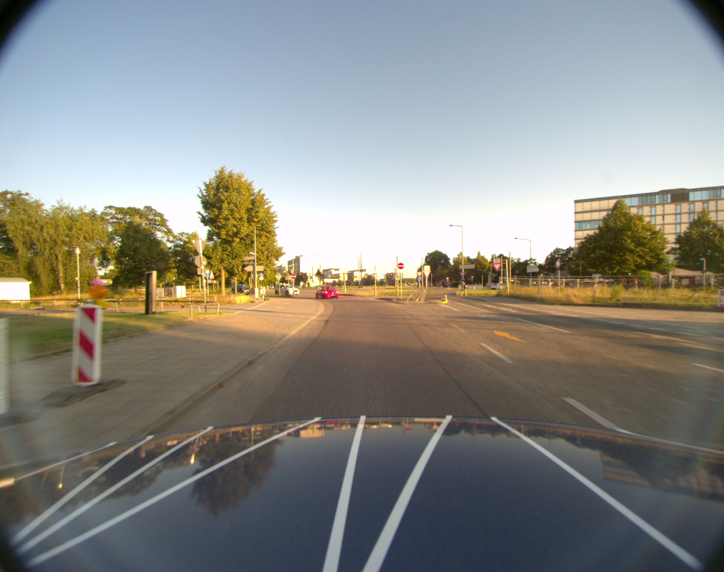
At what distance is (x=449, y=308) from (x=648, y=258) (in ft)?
144

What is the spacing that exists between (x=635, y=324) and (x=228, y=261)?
26483mm

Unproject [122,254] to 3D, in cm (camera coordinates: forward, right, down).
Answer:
(3227, -3055, -431)

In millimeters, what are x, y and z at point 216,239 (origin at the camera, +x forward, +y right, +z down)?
(24249, -13988, -4660)

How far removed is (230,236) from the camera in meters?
22.2

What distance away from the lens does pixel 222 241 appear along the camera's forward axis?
2399cm

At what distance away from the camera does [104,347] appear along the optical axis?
630 cm

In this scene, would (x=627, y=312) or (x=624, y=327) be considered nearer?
(x=624, y=327)

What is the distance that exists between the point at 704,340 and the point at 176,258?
172 ft

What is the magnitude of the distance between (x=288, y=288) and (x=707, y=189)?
12132 cm

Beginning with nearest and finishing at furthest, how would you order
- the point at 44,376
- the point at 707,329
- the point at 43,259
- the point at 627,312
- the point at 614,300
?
the point at 44,376
the point at 707,329
the point at 627,312
the point at 614,300
the point at 43,259

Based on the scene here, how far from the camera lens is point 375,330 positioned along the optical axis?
8.90 metres

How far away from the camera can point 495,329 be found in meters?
8.67

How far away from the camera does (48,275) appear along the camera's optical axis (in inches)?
1111

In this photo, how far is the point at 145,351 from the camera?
6.19 metres

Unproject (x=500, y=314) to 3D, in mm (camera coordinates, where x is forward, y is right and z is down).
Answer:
(13016, 7018, 1307)

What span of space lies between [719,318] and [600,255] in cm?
3557

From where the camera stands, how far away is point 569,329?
8.47 m

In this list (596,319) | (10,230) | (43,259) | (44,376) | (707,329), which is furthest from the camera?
(10,230)

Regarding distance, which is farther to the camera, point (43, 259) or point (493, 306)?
point (43, 259)

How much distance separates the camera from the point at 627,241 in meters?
38.0

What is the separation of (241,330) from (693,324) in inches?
688
